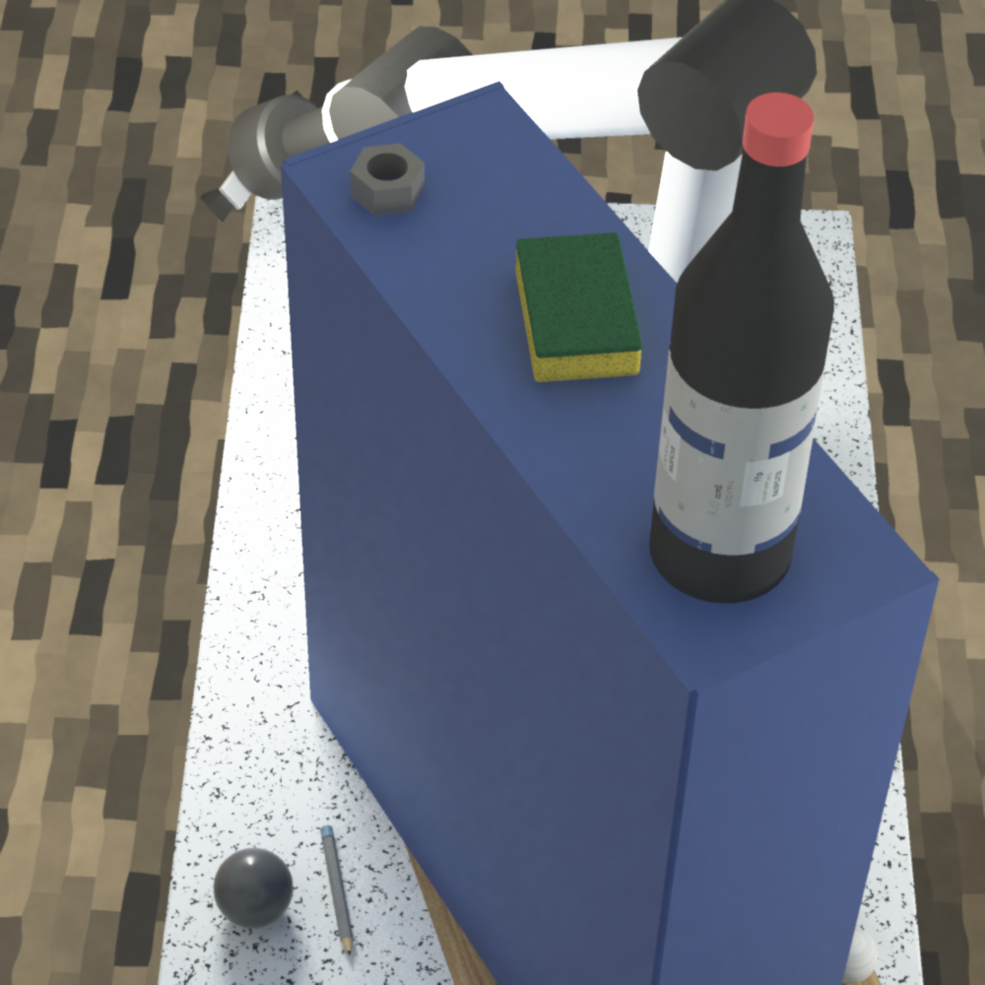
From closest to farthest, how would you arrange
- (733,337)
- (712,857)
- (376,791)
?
(733,337)
(712,857)
(376,791)

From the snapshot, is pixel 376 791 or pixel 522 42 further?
pixel 522 42

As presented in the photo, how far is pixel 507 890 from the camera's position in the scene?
1.72 m

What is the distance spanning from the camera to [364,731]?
1.88m

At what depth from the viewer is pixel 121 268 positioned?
3587mm

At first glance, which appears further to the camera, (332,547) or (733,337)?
(332,547)

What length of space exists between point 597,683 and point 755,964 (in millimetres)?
267

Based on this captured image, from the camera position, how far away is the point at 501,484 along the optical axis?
144.0cm

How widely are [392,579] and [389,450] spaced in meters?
0.12

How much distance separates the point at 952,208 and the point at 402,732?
211.6 centimetres

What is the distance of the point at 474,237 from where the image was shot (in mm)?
1529

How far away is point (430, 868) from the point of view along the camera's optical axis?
6.105 feet

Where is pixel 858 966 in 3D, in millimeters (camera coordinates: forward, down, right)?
(1802, 329, 254)

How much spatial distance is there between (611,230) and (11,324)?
210.6 cm

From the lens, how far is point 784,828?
147.8cm

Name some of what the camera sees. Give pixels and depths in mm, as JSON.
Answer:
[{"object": "pencil", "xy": [337, 886], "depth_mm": 1862}, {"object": "nut", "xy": [383, 167], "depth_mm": 1554}]

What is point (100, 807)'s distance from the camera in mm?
3010

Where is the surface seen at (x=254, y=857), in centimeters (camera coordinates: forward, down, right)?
(182.2, 25.6, -16.7)
